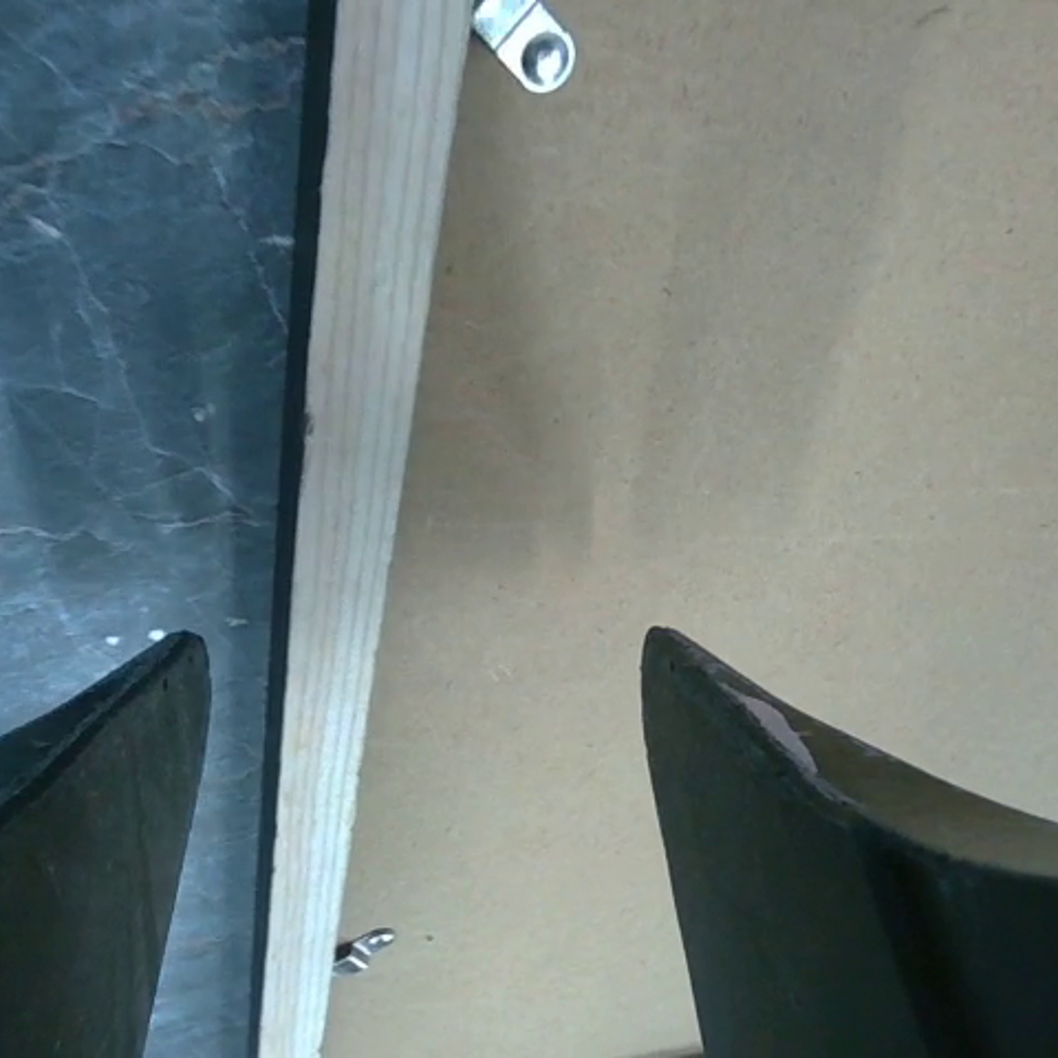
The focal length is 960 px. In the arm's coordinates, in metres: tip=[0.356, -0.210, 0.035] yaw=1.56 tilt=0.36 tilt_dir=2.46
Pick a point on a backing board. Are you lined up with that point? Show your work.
Backing board: pixel (918, 400)
Where the gripper would land: (401, 590)
Error right in the picture ≈ 0.095 m
Error up in the picture ≈ 0.024 m
Picture right, in the arm's axes = (cos(yaw), sin(yaw)) = (cos(1.56), sin(1.56)) = (0.011, 1.000)
Picture up, in the arm's axes = (-sin(yaw), cos(yaw)) = (-1.000, 0.011)
Move = error right · picture right + error up · picture up = 0.095 · (0.011, 1.000) + 0.024 · (-1.000, 0.011) = (-0.023, 0.095) m
New position = tip + move = (0.356, -0.210) + (-0.023, 0.095) = (0.333, -0.115) m
Length of the move = √((-0.023)² + 0.095²) = 0.098 m
Lined up (within 0.02 m)? 0.098 ≥ 0.02, so no
